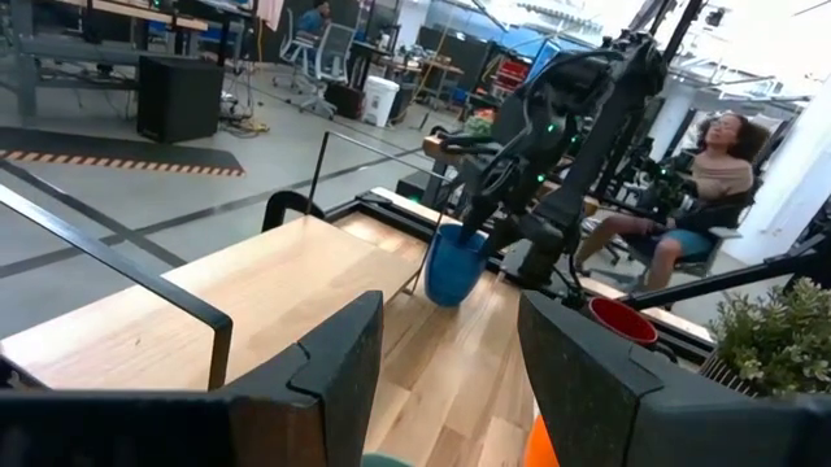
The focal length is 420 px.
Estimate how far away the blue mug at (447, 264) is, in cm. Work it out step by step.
Real size ≈ 7.8 cm
Endpoints: (428, 256), (478, 277)
Size in the image = sqrt((478 - 428)^2 + (277 - 256)^2) = 54 px
Depth = focal length * real size / size in the image = 420 * 7.8 / 54 = 60.7 cm
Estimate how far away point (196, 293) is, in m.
0.411
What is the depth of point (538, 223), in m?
0.515
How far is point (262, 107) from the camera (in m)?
4.901
